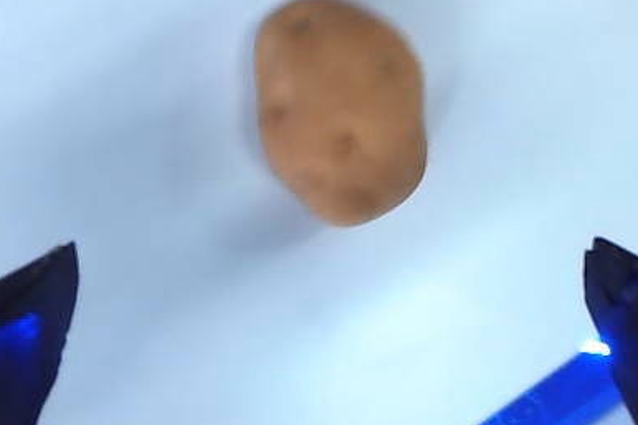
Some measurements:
Operator: Along the approach direction, how far is the potato past the fingertips in cm?
Robot: Approx. 12.9 centimeters
Operator: Find the left/right offset of the potato relative to the tips of the gripper. (Unit: cm)
Robot: Right by 0.2 centimeters
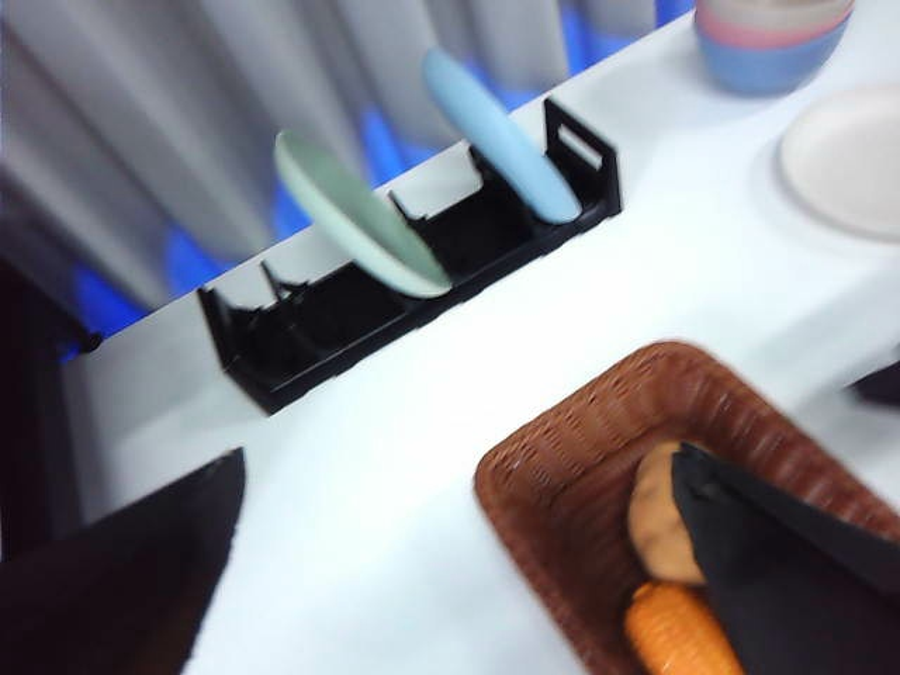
Operator: Along the approach direction, how far is the basket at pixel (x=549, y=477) past the fingertips in cm?
Robot: Approx. 29.5 centimeters
Operator: Find the left/right offset of the basket relative to the tips of the gripper. (Unit: cm)
Robot: Right by 6.6 centimeters
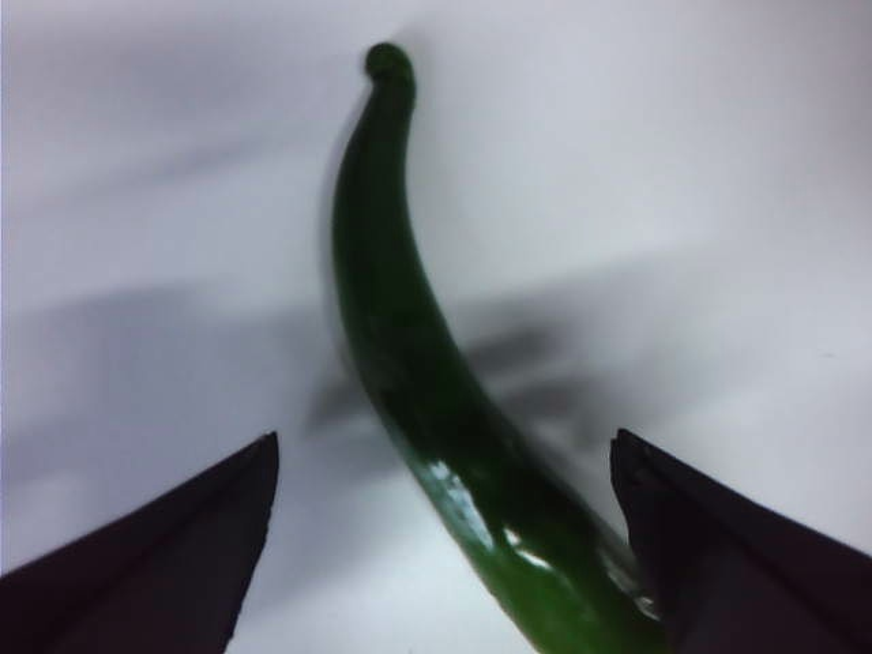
Operator: Along the approach direction, how far is the dark green cucumber at pixel (x=394, y=300) past the fingertips in cm?
Robot: Approx. 1.1 centimeters
Operator: Find the left/right offset of the dark green cucumber at pixel (x=394, y=300) relative to the tips of the gripper. (Unit: cm)
Robot: Left by 1.1 centimeters
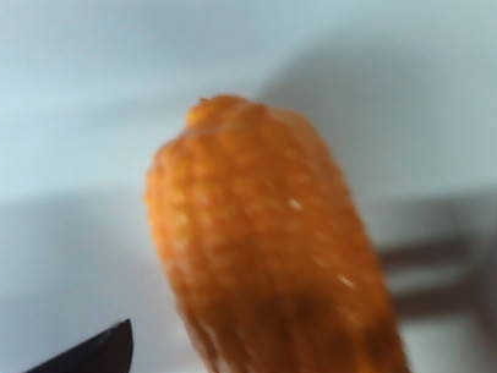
Operator: Find the left/right offset of the corn relative to the tips of the gripper. (Unit: cm)
Robot: Left by 0.6 centimeters
